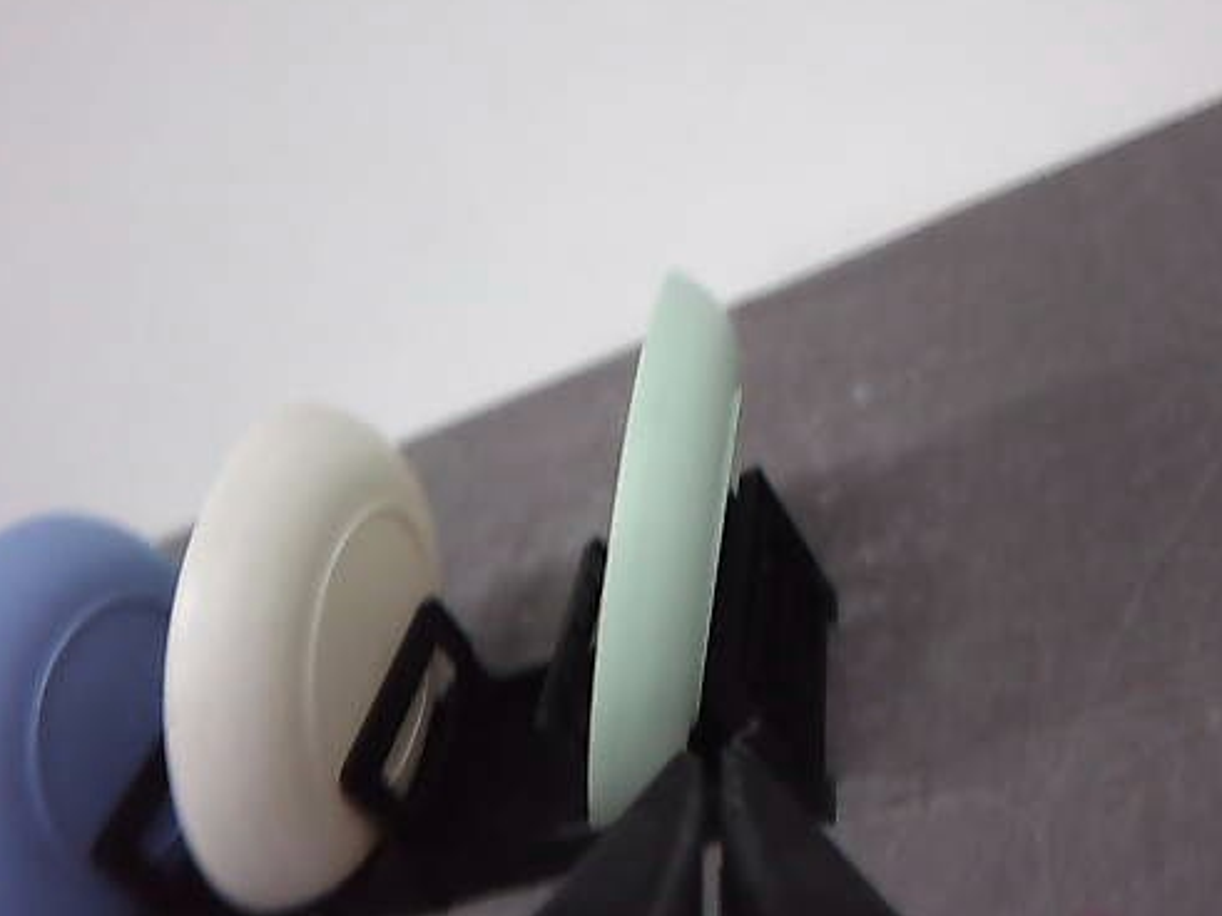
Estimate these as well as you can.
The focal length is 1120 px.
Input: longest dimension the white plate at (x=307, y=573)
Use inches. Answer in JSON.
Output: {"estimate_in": 7}
